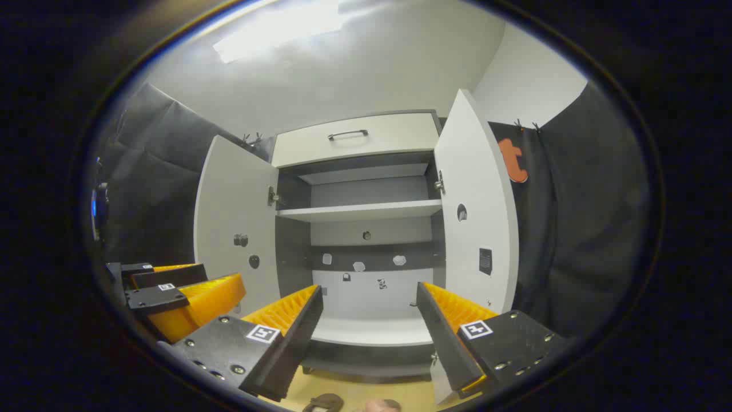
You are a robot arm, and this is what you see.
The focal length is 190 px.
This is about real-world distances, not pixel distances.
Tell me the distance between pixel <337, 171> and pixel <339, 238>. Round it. 30 centimeters
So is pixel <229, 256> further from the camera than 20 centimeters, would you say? yep
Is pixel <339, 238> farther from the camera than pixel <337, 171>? yep
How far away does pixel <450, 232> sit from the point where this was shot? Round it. 36 centimeters
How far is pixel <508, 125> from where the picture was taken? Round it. 67 centimeters
